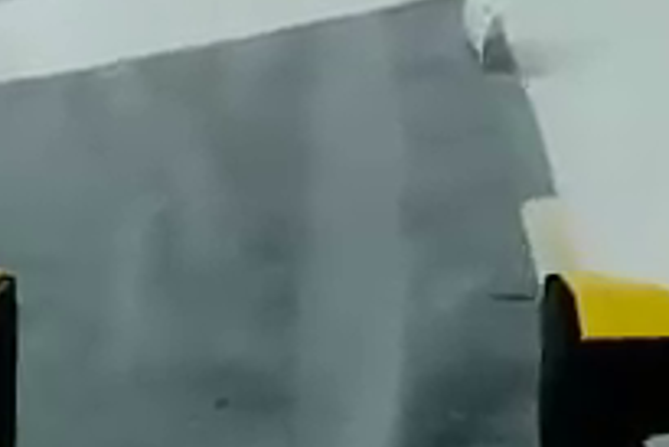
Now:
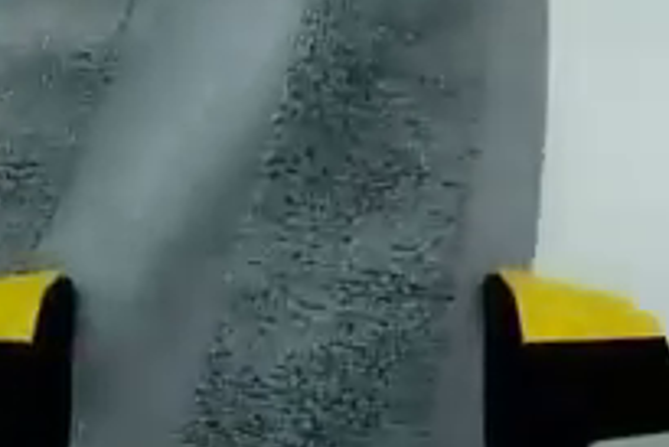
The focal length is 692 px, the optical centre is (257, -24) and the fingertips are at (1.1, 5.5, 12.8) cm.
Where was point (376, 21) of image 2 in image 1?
[456, 408]
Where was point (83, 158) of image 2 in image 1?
out of view
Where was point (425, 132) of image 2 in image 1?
out of view
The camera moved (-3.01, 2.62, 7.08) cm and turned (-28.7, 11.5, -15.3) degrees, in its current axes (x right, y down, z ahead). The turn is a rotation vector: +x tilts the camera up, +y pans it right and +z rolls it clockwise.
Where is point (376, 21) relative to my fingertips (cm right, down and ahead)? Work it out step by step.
Same point in image 1: (456, 408)
Lens distortion: too large to triangulate
Depth ~ 15.2 cm
Right of the camera = (x - centre x) * depth / focal length = (376 - 257) * 15.2 / 692 = 2.6 cm
Down from the camera = (y - centre y) * depth / focal length = (21 - (-24)) * 15.2 / 692 = 1.0 cm
From the fingertips = (right, down, depth) - fingertips = (2.6, 1.0, 15.2) - (1.1, 5.5, 12.8) = (1.5, -4.5, 2.4) cm
Would the fingertips close on that exact spot? no
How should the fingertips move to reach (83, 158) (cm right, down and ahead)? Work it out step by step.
Same point in image 1: out of view, so can't triangulate
Depth ~ 13.5 cm
Right of the camera ~ -3.6 cm
Down from the camera ~ 3.7 cm
From the fingertips = (right, down, depth) - fingertips = (-3.6, 3.7, 13.5) - (1.1, 5.5, 12.8) = (-4.7, -1.8, 0.7) cm
Would the fingertips close on that exact spot? no
